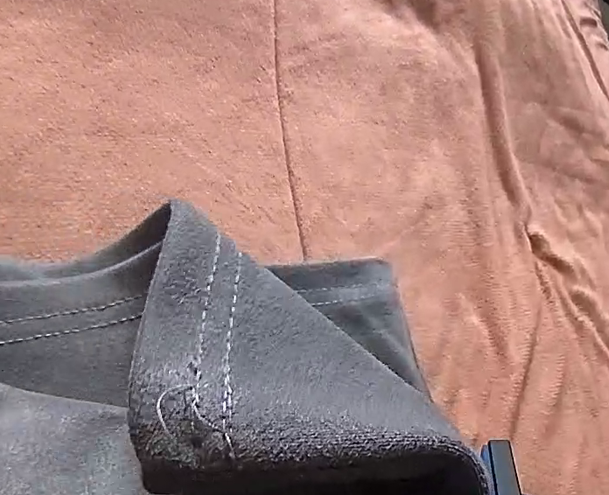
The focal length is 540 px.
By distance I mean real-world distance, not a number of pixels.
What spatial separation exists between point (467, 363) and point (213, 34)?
7.37 inches

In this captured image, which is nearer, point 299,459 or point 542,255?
point 299,459

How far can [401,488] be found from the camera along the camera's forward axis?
9.4 centimetres

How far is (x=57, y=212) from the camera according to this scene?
0.167 m

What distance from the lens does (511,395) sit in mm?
231

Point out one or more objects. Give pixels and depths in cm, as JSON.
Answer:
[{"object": "orange bedspread", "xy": [184, 76], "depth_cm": 21.2}]

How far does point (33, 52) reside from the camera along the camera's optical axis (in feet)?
0.597

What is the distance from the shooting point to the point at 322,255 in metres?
0.213

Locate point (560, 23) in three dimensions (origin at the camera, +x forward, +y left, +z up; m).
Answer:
(0.376, -0.195, 0.191)

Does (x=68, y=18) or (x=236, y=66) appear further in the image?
(x=236, y=66)

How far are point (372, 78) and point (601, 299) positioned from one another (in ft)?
0.659

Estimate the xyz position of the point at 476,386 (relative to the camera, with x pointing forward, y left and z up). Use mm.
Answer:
(223, -75, -62)

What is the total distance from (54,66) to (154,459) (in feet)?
0.529

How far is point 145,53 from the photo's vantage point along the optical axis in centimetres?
20.7

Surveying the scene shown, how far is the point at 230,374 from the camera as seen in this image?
94 mm

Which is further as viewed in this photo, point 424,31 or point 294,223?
point 424,31

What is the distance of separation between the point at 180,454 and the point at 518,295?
0.221m

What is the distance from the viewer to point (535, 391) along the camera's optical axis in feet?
0.793
